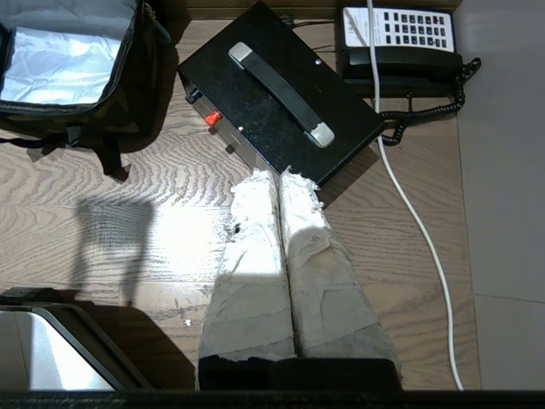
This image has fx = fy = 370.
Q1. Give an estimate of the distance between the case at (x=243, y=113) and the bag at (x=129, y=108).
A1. 18.4 cm

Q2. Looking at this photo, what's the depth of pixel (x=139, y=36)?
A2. 53.6 cm

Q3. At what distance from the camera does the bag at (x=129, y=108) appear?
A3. 55.7 cm

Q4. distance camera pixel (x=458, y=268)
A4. 66.9 cm

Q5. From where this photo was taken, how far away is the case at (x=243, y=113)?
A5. 52.8 cm

